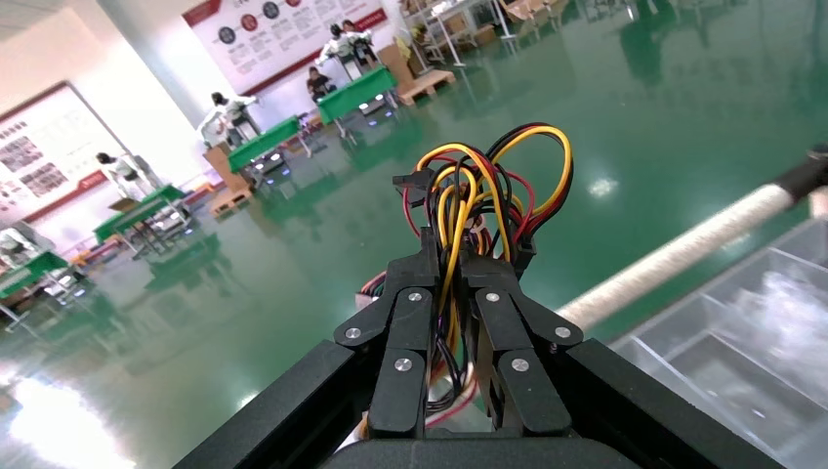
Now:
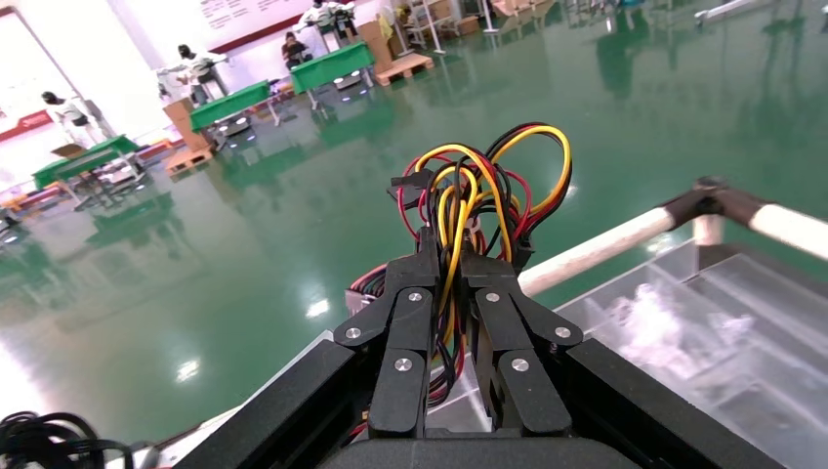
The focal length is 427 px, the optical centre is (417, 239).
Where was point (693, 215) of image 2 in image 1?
[810, 188]
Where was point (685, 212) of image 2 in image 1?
[803, 185]
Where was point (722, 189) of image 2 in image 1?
out of view
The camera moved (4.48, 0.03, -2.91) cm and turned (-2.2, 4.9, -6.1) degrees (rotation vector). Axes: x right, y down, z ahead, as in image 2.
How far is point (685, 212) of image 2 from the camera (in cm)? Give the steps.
Match in image 1: (803, 185)
Lens distortion: small
Corrected for the turn = (803, 185) rotated by (2.2, -4.9, 6.1) degrees = (747, 209)
Shift in x = 747 - 685 = 62 px
Pixels from centre = 747 - 417 = 330 px
Depth = (focal length * move right - pixels from centre * move ahead) / shift = (427 * 4.48 - 330 * (-2.91)) / 62 = (1912.96 - (-960.3)) / 62 = 2873.26 / 62 = 46.3 cm
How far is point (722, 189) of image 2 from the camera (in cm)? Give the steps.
Match in image 1: out of view, so can't triangulate
Depth ~ 45.7 cm
